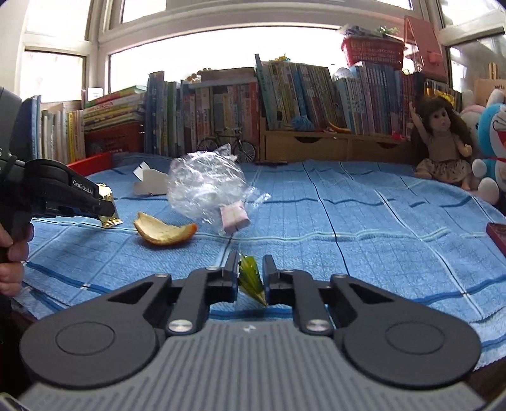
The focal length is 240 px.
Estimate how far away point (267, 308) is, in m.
0.15
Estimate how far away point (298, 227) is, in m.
0.26
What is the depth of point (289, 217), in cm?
28.8
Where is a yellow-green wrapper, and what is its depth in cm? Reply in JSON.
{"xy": [250, 278], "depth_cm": 12.1}
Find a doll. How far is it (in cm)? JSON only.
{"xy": [443, 145], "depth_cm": 46.1}
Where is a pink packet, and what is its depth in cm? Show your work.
Pixel: (235, 217)
Endpoints: (222, 222), (246, 212)
Span in pixels = sqrt((246 - 222)^2 + (222 - 212)^2) = 26 px
Physical span: about 2.7 cm
Distance from the camera = focal length * physical span / span in pixels = 240 * 2.7 / 26 = 24.9 cm
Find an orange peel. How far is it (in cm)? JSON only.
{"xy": [163, 232], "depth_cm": 23.7}
